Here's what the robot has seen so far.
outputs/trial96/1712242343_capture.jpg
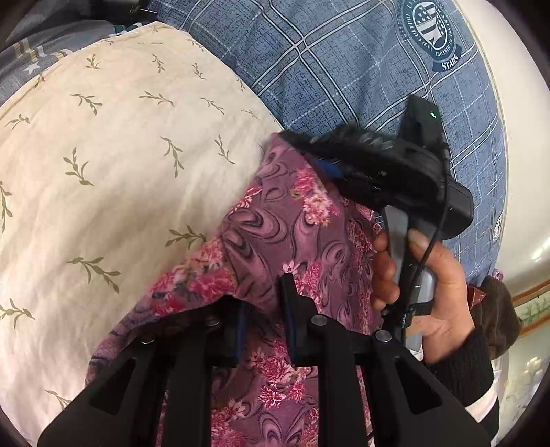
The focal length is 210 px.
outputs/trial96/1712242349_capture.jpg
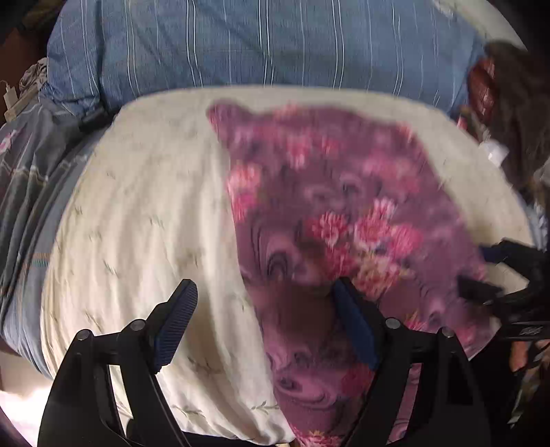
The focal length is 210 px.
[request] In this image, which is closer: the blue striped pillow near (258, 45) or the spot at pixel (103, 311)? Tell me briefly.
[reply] The spot at pixel (103, 311) is nearer.
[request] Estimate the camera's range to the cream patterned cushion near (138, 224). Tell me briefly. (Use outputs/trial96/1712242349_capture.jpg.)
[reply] That's 151 mm.
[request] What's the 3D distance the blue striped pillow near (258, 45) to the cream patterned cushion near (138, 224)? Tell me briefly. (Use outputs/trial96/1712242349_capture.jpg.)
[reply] I get 405 mm.
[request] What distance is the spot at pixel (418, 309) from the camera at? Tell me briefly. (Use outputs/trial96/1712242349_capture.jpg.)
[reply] Around 98 mm.
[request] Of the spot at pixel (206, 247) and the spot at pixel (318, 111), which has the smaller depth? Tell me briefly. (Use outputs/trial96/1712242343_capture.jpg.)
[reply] Looks like the spot at pixel (206, 247).
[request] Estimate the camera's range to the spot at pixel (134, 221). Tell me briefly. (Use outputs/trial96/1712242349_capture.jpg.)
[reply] That's 151 mm.
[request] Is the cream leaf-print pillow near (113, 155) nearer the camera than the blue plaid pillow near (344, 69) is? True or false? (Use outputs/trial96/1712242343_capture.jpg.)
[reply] True
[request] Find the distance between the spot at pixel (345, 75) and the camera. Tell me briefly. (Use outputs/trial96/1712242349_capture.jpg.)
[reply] It's roughly 362 mm from the lens.
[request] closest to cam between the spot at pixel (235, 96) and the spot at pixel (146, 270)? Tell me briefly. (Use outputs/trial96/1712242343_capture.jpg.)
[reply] The spot at pixel (146, 270) is closest.
